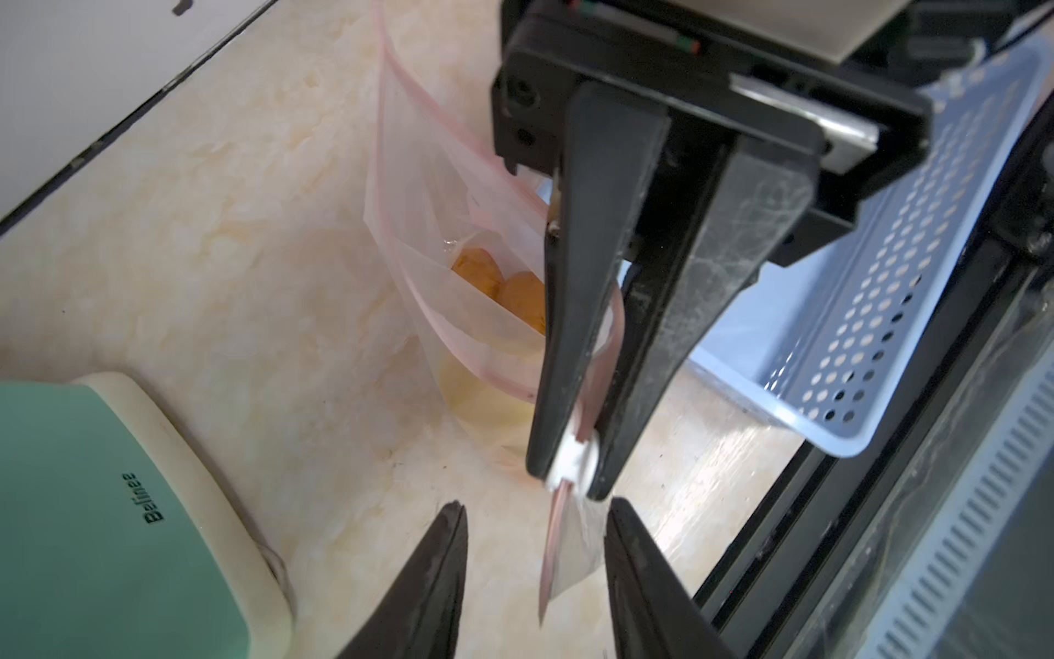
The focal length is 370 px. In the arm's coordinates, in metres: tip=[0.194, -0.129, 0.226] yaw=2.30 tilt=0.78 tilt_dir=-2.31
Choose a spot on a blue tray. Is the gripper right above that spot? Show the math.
Blue tray: at (890, 319)
Going straight down, the gripper lands at: (557, 467)
Gap right in the picture ~ 0.228 m
Gap up in the picture ~ 0.091 m
Picture right, in the arm's axes = (cos(yaw), sin(yaw)) = (cos(2.30), sin(2.30)) = (-0.666, 0.746)
Picture up, in the arm's axes = (-sin(yaw), cos(yaw)) = (-0.746, -0.666)
Move = gap right * picture right + gap up * picture up = 0.228 * (-0.666, 0.746) + 0.091 * (-0.746, -0.666) = (-0.220, 0.109) m
New position = tip + move = (0.194, -0.129) + (-0.220, 0.109) = (-0.026, -0.020) m
Distance to move = sqrt((-0.220)**2 + 0.109**2) = 0.246 m
Lined up (within 0.02 m)? 0.246 >= 0.02, so no
